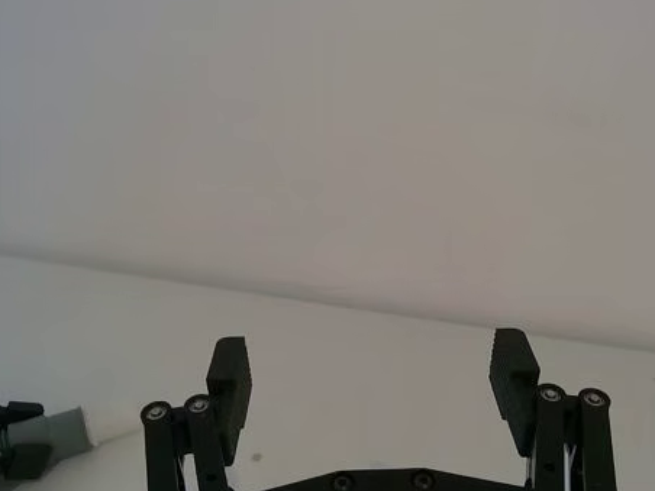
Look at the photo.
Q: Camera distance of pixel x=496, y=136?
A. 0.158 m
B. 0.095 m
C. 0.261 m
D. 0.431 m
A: D
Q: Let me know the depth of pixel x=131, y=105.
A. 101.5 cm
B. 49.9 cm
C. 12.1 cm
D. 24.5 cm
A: B
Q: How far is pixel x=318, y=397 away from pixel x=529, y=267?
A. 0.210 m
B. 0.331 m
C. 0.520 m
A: A
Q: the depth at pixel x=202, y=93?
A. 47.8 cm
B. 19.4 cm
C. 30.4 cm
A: A
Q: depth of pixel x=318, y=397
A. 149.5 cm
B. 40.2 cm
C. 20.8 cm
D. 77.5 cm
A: B
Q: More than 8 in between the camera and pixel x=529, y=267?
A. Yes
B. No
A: A
